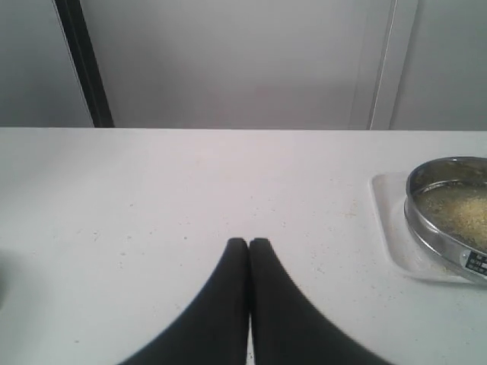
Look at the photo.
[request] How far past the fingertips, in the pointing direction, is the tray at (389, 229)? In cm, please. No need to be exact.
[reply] 33 cm
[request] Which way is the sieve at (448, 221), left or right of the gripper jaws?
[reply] Right
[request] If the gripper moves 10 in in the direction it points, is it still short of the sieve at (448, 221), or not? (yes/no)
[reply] Yes
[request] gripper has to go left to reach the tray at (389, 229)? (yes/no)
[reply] No
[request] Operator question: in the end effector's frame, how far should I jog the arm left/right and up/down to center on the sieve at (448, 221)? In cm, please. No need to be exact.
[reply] Right: 26 cm; down: 16 cm
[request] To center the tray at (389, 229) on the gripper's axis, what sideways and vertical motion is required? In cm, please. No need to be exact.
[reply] Right: 19 cm; down: 18 cm
